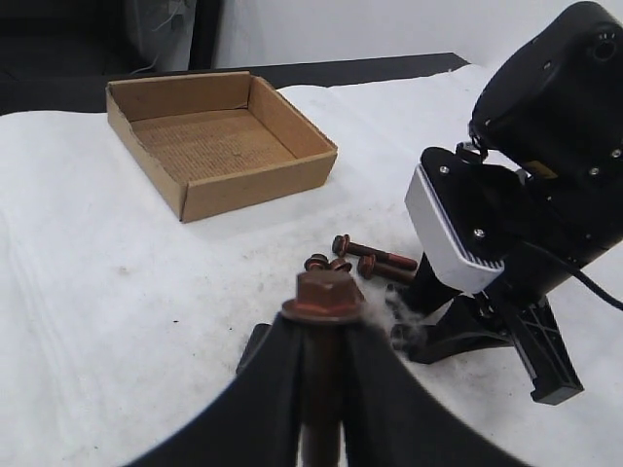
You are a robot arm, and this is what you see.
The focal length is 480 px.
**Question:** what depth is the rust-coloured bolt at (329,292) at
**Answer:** Looking through the camera, the rust-coloured bolt at (329,292) is about 10.4 centimetres away.

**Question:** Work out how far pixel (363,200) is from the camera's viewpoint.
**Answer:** The scene depth at pixel (363,200) is 46.8 centimetres.

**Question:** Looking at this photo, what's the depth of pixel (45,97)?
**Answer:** From the viewpoint of this photo, pixel (45,97) is 45.9 centimetres away.

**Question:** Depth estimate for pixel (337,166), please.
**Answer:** The camera sees pixel (337,166) at a depth of 50.1 centimetres.

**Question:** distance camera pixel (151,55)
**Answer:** Measured from the camera, pixel (151,55) is 178.5 centimetres away.

